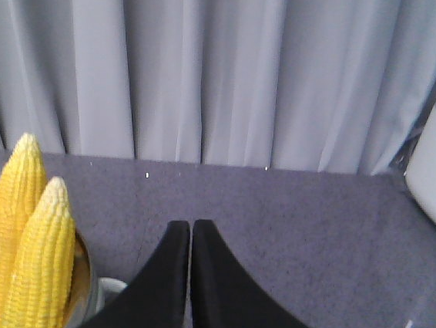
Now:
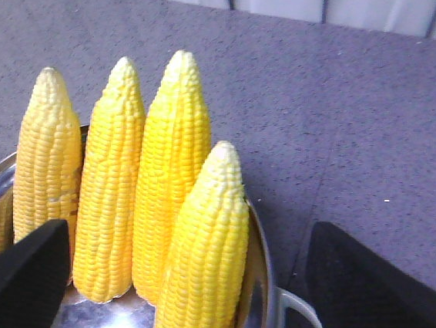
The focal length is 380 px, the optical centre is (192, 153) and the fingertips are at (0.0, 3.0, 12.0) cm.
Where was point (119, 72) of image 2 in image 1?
out of view
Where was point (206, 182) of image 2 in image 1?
[44, 201]
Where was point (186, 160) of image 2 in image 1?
[30, 199]
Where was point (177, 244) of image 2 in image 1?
[22, 249]
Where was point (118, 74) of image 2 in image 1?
out of view
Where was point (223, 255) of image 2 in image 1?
[57, 246]
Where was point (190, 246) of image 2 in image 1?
[32, 244]
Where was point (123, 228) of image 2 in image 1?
out of view
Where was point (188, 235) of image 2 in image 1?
[31, 237]
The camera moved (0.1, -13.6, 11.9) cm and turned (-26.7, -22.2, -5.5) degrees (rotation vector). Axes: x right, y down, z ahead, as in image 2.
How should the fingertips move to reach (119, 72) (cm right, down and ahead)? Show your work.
Same point in image 1: out of view, so can't triangulate
Estimated depth ~ 25.8 cm
Right of the camera = (x - centre x) * depth / focal length = (119 - 192) * 25.8 / 380 = -5.0 cm
Down from the camera = (y - centre y) * depth / focal length = (72 - 153) * 25.8 / 380 = -5.5 cm
From the fingertips = (right, down, depth) - fingertips = (-5.0, -5.5, 25.8) - (0.0, 3.0, 12.0) = (-5.0, -8.5, 13.8) cm
Between the fingers? no
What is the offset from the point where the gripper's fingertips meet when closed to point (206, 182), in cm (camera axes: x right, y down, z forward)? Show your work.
Same point in image 1: (44, 201)
Lens distortion: small
With the camera's turn undone = (44, 201) rotated by (26.7, 22.2, 5.5) degrees = (202, 12)
Shift in y = 12 - 182 = -170 px
Pixels from centre = 12 - 153 = -141 px
Depth = (focal length * move down - pixels from centre * move ahead) / shift = (380 * (-13.6) - (-141) * 11.9) / (-170) = (-5168 - (-1677.9)) / (-170) = -3490.1 / (-170) = 20.5 cm
Right of the camera = (x - centre x) * depth / focal length = (206 - 192) * 20.5 / 380 = 0.8 cm
Down from the camera = (y - centre y) * depth / focal length = (182 - 153) * 20.5 / 380 = 1.6 cm
From the fingertips = (right, down, depth) - fingertips = (0.8, 1.6, 20.5) - (0.0, 3.0, 12.0) = (0.8, -1.4, 8.5) cm
Between the fingers? no
